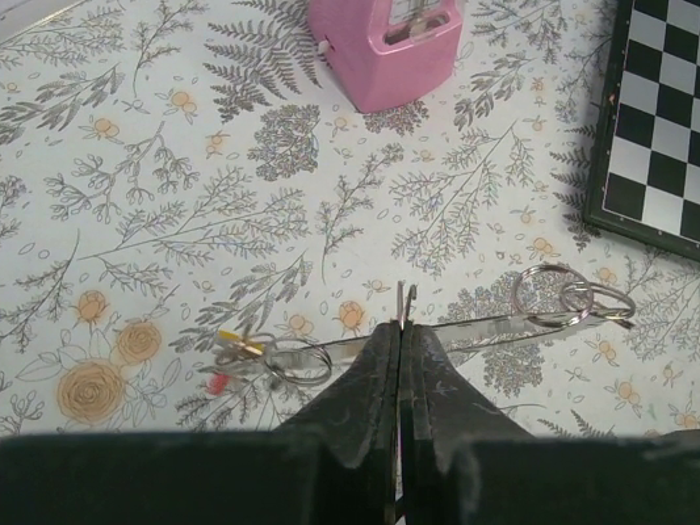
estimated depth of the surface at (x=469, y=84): 48cm.
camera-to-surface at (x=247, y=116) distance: 45cm.
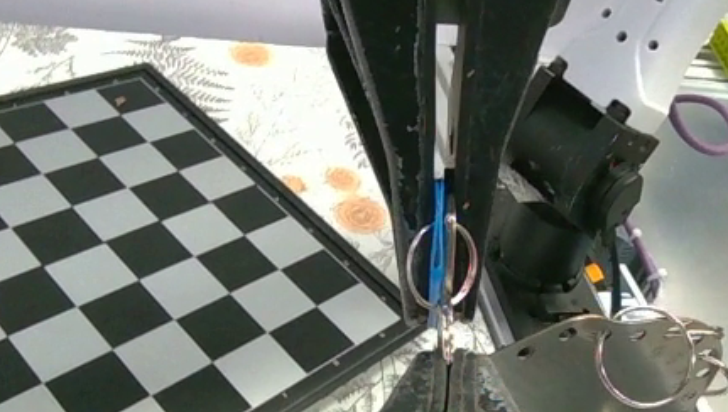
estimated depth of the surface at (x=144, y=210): 48cm.
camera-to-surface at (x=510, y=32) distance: 13cm.
